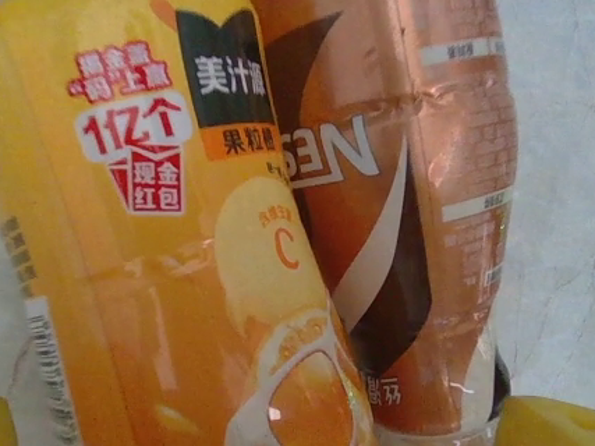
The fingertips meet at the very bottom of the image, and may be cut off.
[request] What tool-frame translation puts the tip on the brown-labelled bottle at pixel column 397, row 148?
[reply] I'd say 28mm to the right, 38mm up and 34mm forward.
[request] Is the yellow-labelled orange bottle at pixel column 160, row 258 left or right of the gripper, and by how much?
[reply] It comes to 14mm to the left.
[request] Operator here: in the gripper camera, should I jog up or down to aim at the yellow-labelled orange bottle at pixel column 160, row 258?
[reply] Move up in the image.
